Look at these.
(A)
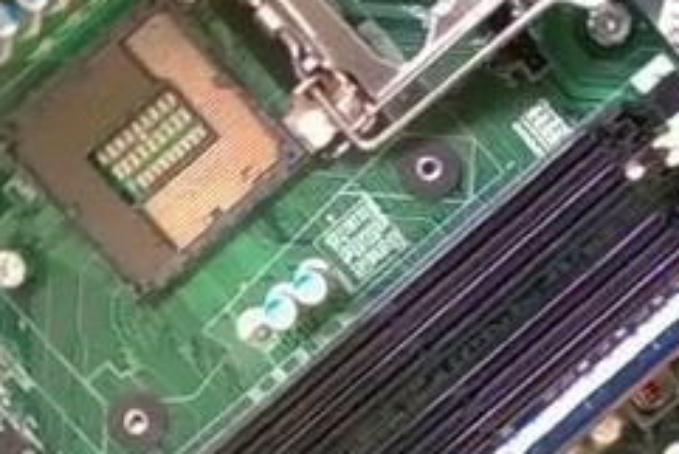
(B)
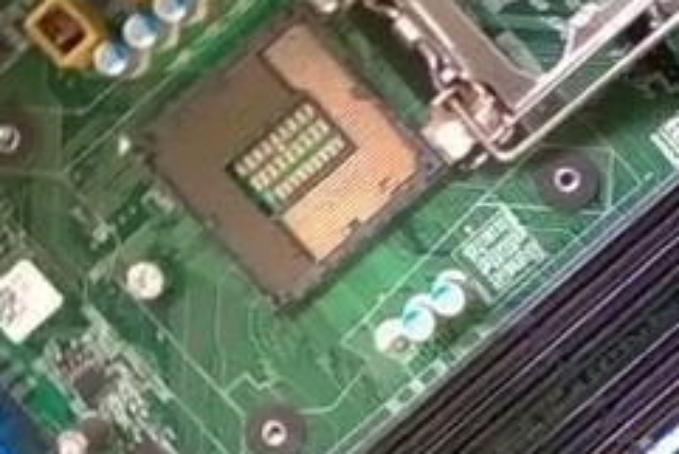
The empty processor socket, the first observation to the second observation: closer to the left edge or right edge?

Right edge

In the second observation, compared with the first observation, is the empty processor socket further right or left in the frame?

Right

